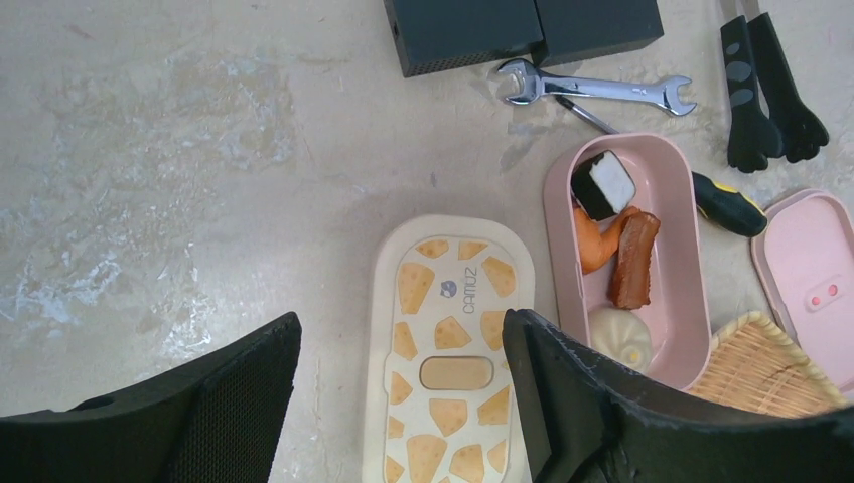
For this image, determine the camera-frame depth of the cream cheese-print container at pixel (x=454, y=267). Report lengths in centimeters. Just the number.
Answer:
26
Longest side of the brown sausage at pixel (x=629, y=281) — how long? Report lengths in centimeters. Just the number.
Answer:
7
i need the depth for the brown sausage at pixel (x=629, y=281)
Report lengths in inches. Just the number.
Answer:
12
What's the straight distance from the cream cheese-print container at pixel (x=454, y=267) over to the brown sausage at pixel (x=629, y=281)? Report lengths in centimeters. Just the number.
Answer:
14
